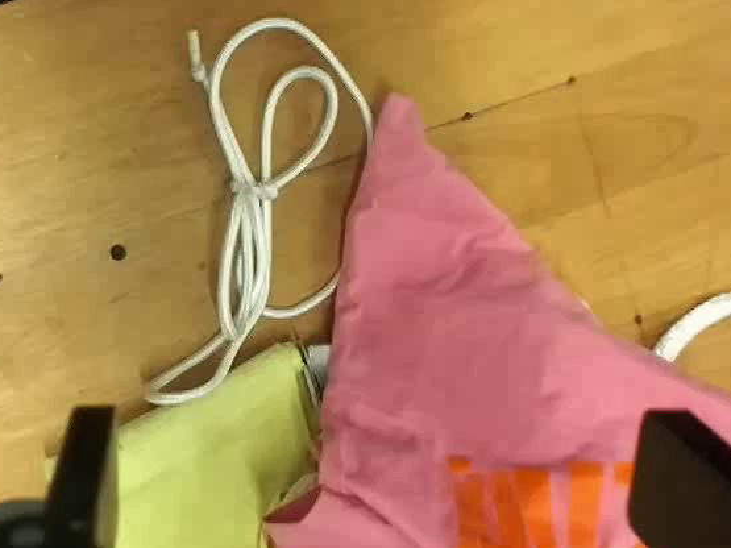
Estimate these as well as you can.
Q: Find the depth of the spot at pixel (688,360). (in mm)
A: 647
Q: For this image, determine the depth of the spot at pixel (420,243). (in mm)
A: 562
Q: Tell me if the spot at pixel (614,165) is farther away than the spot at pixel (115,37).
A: Yes.
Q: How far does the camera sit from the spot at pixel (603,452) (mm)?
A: 523
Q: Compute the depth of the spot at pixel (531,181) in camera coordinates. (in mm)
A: 608
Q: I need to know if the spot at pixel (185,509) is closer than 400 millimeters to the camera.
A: No.
